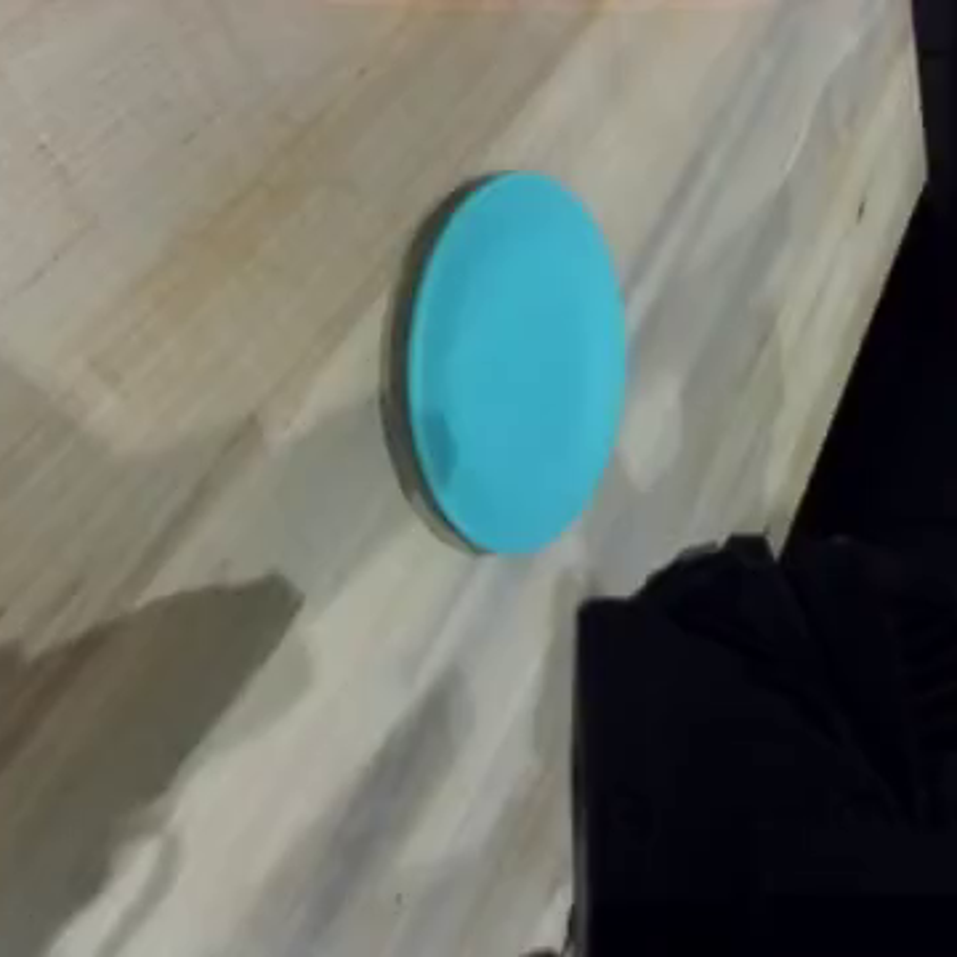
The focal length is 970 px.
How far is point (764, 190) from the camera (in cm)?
45.7
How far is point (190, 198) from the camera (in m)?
0.20
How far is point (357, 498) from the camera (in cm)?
24.9
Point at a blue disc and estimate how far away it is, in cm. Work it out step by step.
Pixel: (517, 333)
Edges: (517, 174), (517, 551)
Size in the image = 551 − 174 = 377 px
True size ≈ 11.3 cm
Depth = focal length × true size / size in the image = 970 × 11.3 / 377 = 29.1 cm
